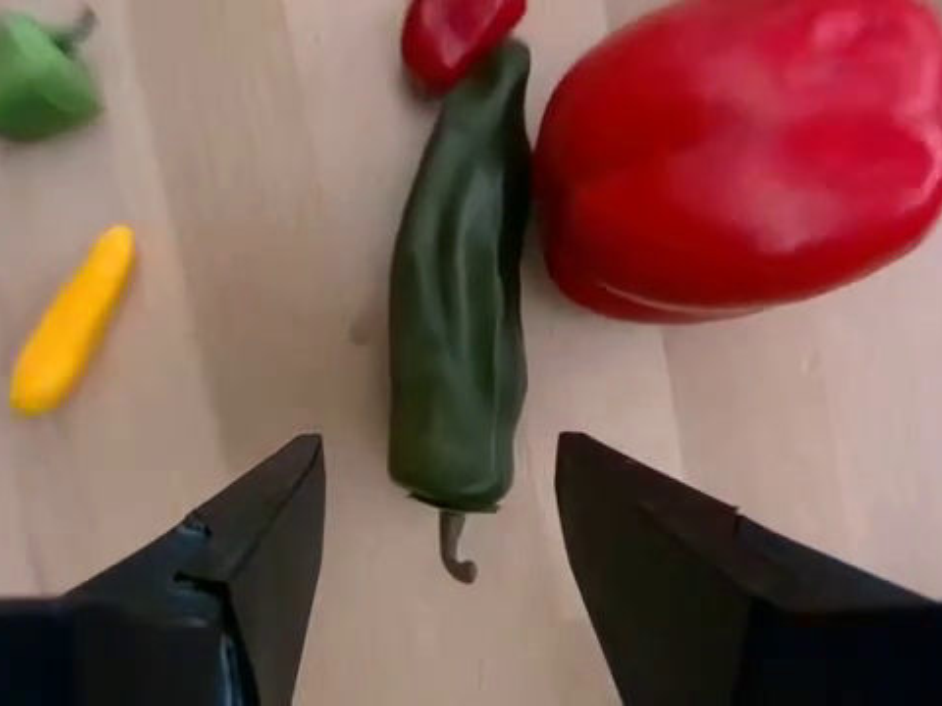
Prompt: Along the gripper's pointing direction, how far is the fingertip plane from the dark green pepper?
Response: Along the tool axis, the dark green pepper sits beyond the tool tip by 2.4 inches.

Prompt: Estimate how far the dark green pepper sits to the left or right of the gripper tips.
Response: In the left-right direction, the dark green pepper is displaced from the claw by 0.3 inches to the right.

